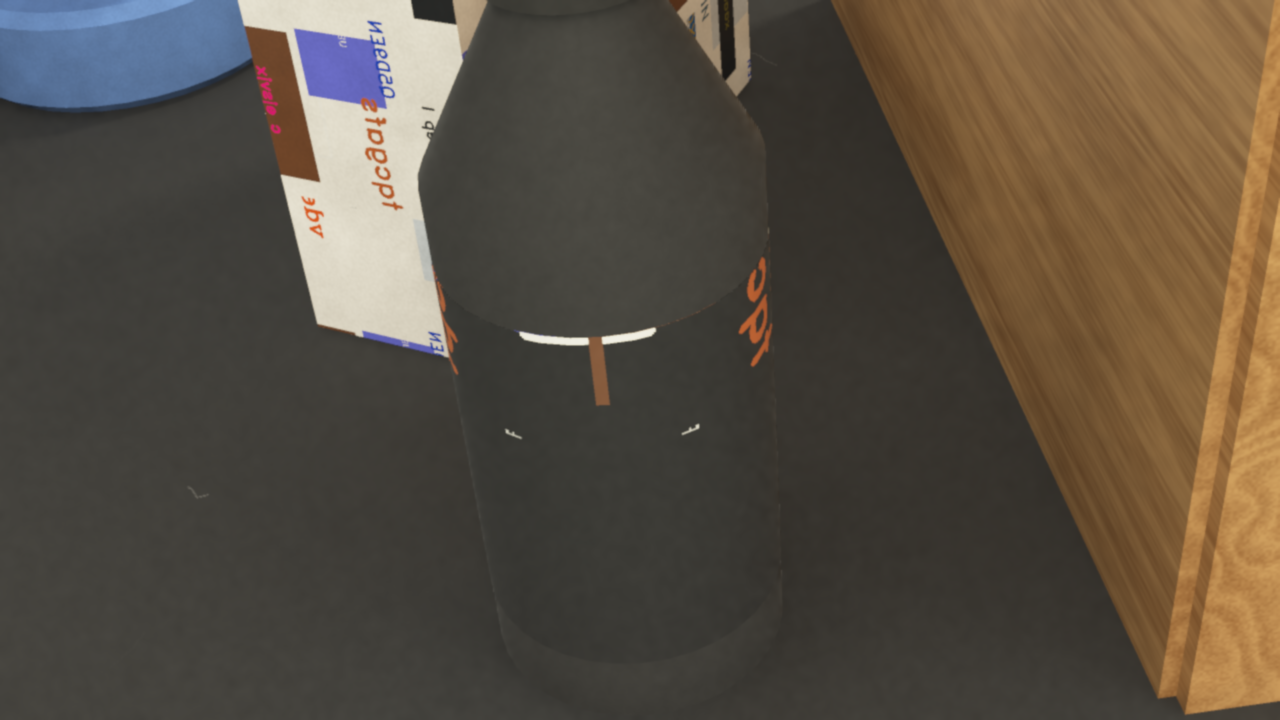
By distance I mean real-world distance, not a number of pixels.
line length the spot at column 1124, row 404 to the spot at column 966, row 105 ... 0.111 m
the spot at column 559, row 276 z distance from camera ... 0.261 m
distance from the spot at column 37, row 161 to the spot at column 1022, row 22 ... 0.313 m
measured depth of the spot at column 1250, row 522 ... 0.285 m
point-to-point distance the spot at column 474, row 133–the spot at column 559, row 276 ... 0.026 m
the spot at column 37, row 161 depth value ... 0.515 m
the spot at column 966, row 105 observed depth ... 0.401 m
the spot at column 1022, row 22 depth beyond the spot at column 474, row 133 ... 0.084 m
